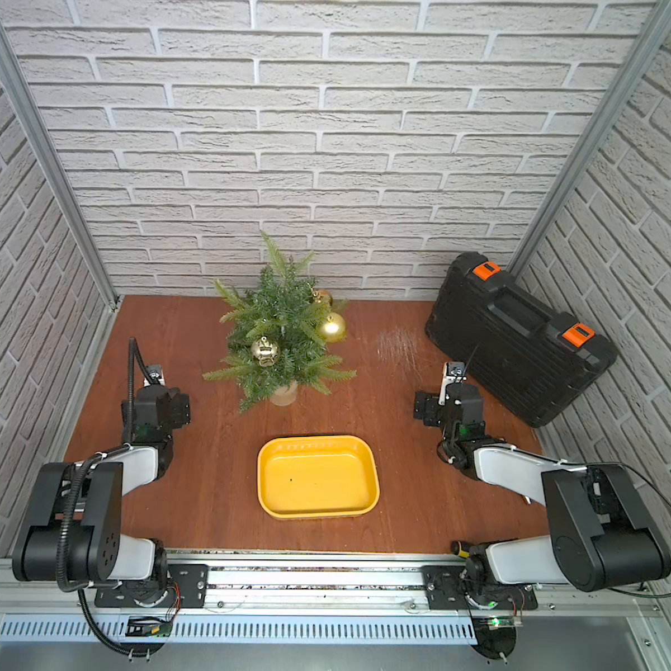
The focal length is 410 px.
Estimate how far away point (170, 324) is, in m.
1.165
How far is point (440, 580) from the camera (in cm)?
76.1
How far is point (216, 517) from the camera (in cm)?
83.9
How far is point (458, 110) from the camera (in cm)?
85.4
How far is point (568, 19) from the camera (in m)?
0.731
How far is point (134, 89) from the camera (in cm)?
81.9
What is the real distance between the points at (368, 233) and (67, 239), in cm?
78.5
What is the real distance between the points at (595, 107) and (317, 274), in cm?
72.1
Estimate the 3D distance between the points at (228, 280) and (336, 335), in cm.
55.5
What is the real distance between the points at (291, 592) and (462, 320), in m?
0.677
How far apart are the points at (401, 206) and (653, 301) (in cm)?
54.8
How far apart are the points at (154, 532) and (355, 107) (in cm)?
96.9
